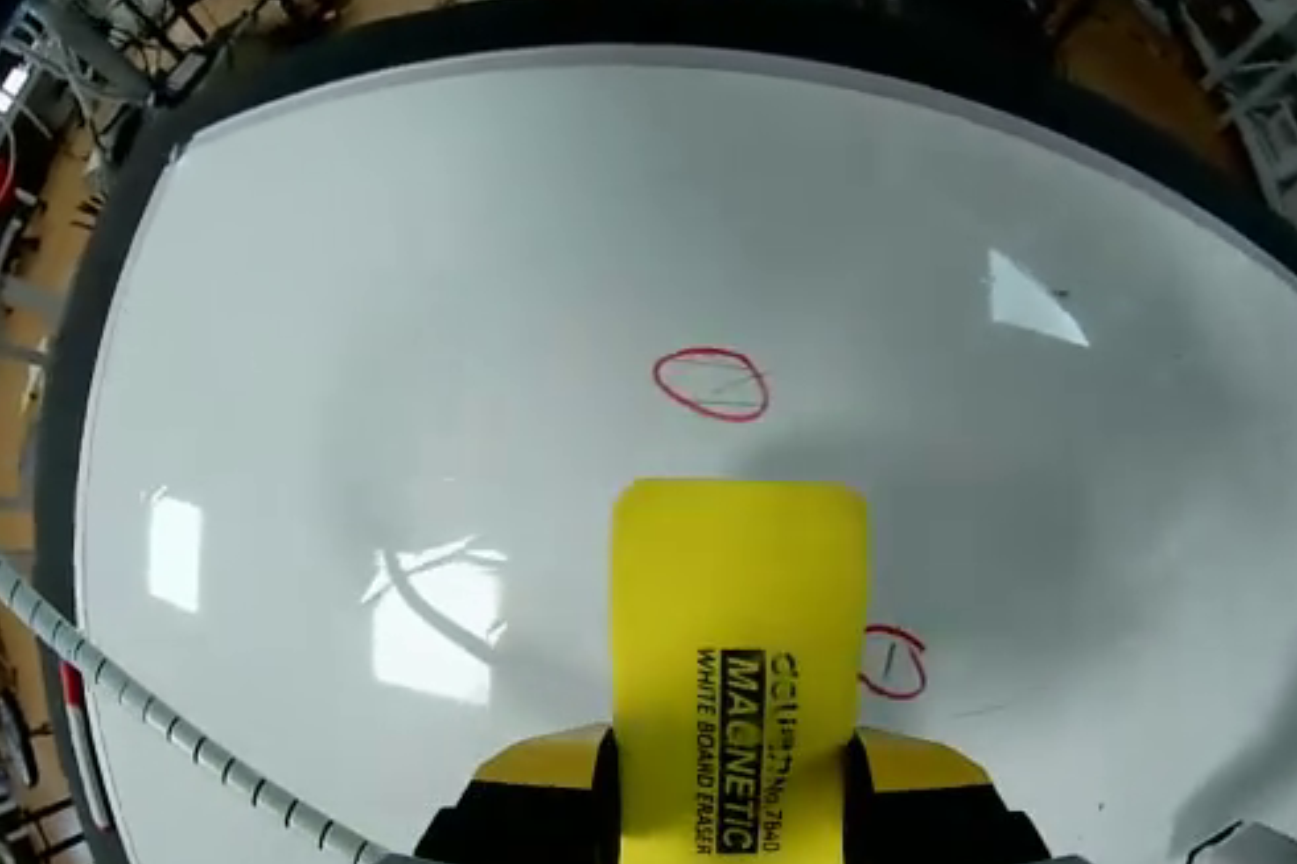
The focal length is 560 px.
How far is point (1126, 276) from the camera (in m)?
0.19
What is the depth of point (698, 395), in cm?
17.8
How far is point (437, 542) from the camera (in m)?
0.17
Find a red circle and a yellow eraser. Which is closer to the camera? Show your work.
Red circle: at (703, 350), depth ≈ 17.9 cm
Yellow eraser: at (738, 574), depth ≈ 9.5 cm
Depths: 9.5 < 17.9
Answer: yellow eraser
